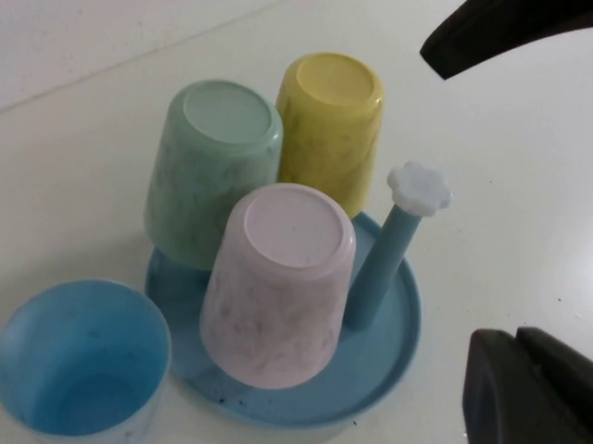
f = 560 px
the depth at the white flower cap? Tell me briefly. Looks like 300mm.
Looking at the white flower cap, how wide is it? Tell me briefly. About 31mm, judging by the image.
Find the real distance, not the image one, between the white flower cap located at (421, 190) and the light blue cup located at (85, 349). Tell me briefly. ~211mm
